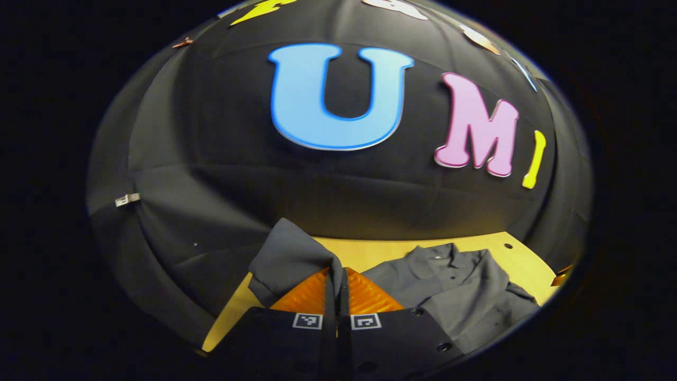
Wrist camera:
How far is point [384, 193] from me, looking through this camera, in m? 0.424
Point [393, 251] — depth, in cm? 48.6
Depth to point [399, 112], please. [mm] 316
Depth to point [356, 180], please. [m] 0.404
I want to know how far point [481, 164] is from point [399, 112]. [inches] 11.9
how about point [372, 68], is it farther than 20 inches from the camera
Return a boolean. false
